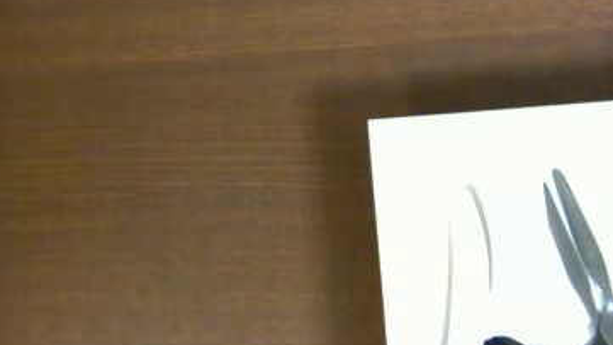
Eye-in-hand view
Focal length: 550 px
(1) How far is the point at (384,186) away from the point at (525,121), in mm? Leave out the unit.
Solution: 91
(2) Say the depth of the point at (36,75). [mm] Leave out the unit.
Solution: 422
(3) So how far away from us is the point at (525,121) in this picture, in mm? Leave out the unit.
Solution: 353
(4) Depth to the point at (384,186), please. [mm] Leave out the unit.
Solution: 351
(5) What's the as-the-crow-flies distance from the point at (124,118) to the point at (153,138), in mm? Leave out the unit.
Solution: 29
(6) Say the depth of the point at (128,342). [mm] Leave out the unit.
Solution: 386
